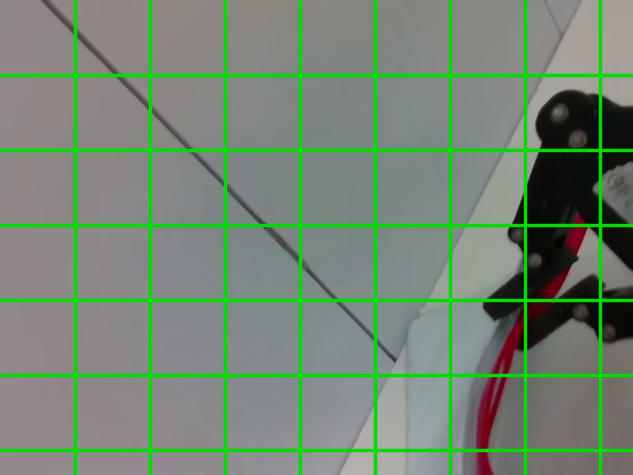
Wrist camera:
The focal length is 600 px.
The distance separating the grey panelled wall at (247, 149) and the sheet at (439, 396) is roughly 8 in.
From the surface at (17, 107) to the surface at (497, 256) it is 14 in.
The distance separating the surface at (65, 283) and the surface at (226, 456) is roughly 6 in.
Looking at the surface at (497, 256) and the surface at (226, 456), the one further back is the surface at (497, 256).
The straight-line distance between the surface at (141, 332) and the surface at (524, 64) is 17 in.
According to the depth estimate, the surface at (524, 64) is 23 in from the camera.
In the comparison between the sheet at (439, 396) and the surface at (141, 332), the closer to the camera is the surface at (141, 332).
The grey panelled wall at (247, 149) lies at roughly 15 in from the camera.
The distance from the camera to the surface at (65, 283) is 12 in.
